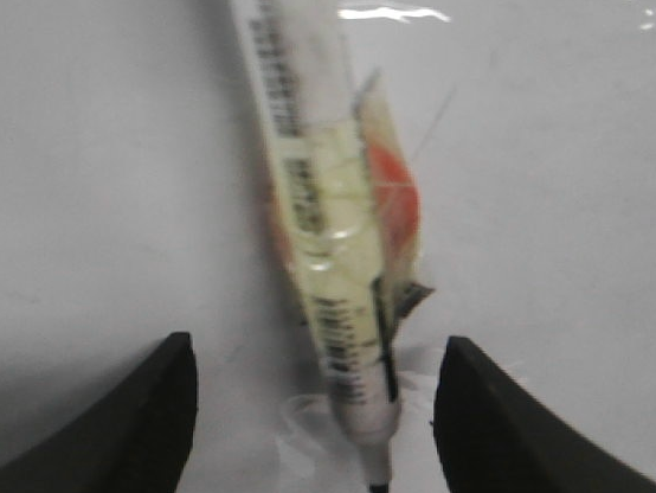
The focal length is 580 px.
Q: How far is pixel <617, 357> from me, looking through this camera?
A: about 5.9 inches
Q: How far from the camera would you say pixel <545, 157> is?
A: about 4.9 inches
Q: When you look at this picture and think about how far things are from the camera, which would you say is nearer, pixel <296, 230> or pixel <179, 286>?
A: pixel <296, 230>
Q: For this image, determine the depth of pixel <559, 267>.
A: about 5.3 inches
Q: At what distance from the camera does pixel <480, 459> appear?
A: about 3.8 inches
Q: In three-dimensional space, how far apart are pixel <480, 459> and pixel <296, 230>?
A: about 1.8 inches
